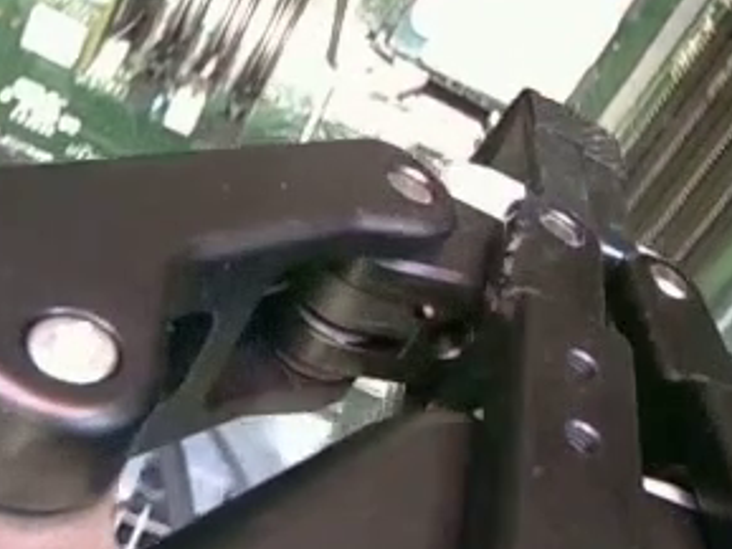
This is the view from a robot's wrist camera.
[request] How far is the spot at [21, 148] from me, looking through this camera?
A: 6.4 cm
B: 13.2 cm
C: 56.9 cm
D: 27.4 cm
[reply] D
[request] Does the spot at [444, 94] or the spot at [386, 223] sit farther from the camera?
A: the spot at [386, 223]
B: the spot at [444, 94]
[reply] B
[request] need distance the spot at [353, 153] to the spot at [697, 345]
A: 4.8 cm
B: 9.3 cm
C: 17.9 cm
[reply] A
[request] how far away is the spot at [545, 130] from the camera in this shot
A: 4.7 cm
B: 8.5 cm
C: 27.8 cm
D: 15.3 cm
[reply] D
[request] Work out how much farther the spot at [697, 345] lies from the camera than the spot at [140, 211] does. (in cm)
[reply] 2.9 cm
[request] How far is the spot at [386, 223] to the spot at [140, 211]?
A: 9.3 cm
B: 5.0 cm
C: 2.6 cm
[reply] C
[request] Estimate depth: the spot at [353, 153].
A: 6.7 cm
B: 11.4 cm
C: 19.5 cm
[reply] B
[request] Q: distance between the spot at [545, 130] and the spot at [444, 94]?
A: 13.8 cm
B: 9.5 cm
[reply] B
